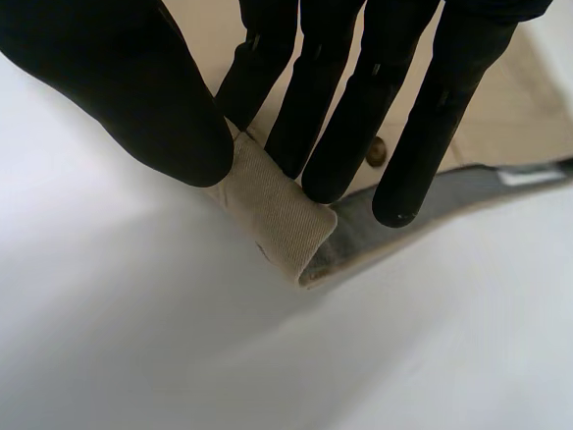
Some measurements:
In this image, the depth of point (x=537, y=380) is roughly 30 cm.
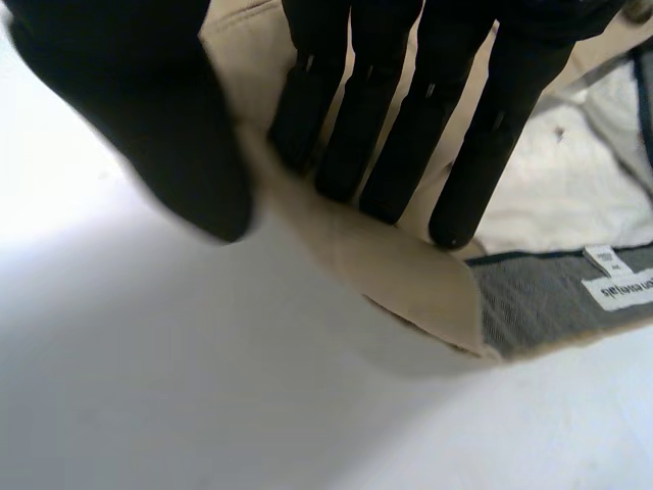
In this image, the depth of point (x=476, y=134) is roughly 14 cm.
